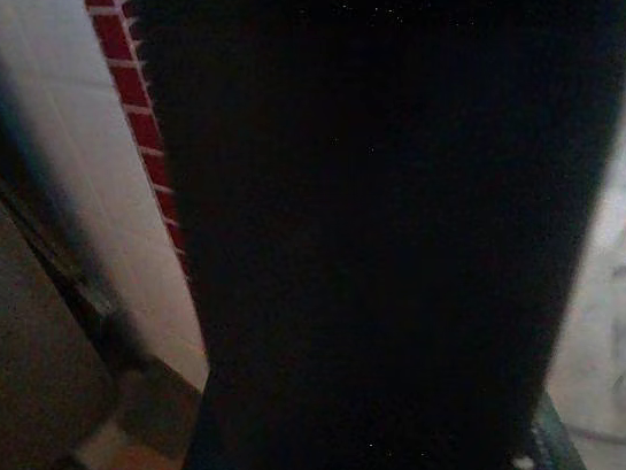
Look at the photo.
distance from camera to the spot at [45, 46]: 0.531 meters
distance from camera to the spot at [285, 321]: 0.062 meters
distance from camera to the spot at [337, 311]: 0.061 meters
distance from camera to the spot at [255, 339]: 0.063 meters
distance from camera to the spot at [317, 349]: 0.063 meters
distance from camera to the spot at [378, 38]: 0.054 meters
